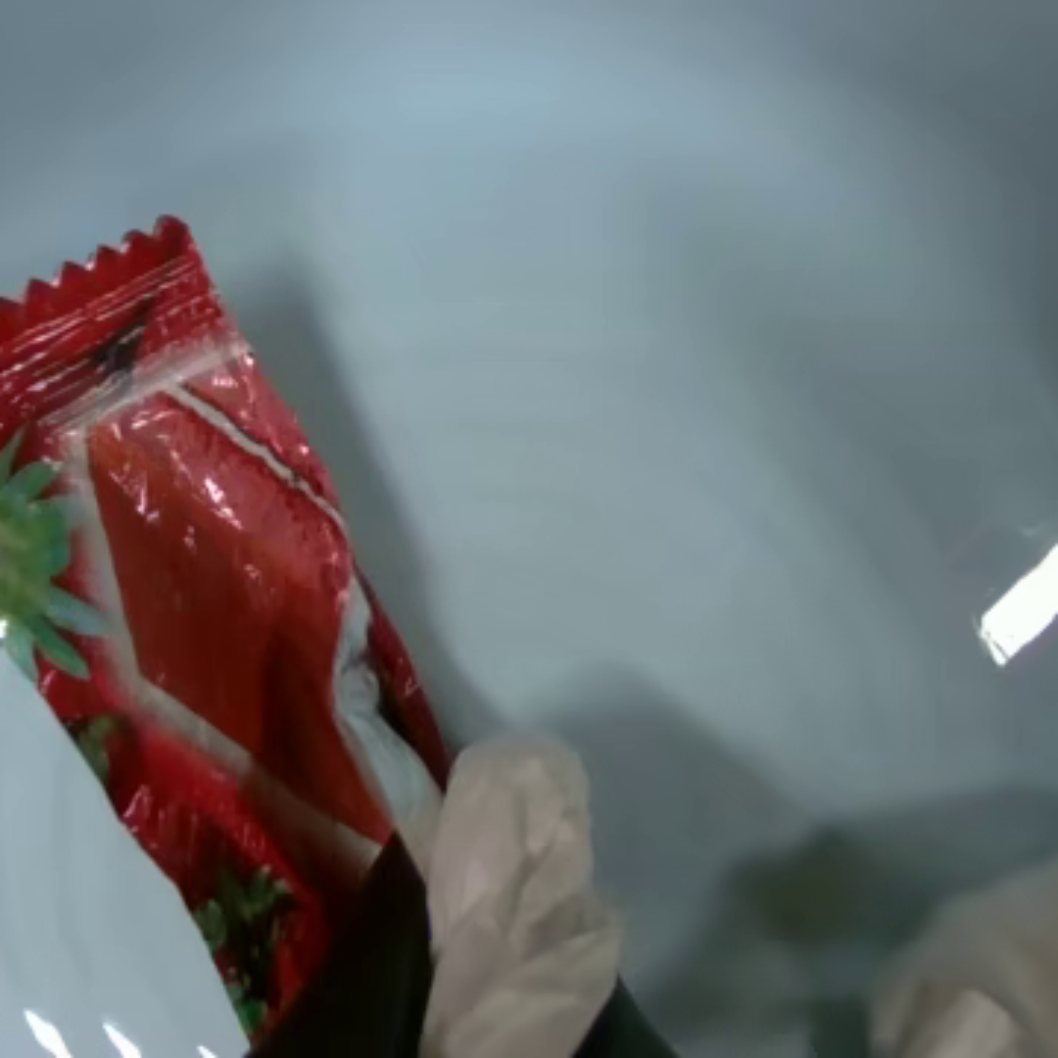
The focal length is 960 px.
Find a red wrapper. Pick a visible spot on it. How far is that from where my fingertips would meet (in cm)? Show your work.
Where the fingertips would meet: pixel (464, 870), depth ≈ 9.5 cm
Red wrapper: pixel (77, 454), depth ≈ 8.9 cm
Forward = object depth − fingertip depth = 8.9 − 9.5 = -0.6 cm
Right of the fingertips ≈ -3.6 cm
Down from the fingertips ≈ -4.1 cm
Distance = √(forward² + right² + down²) = √((-0.6)² + (-3.6)² + (-4.1)²) = 5.5 cm
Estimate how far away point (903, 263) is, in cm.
9.7
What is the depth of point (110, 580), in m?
0.09
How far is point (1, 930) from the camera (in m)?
0.10
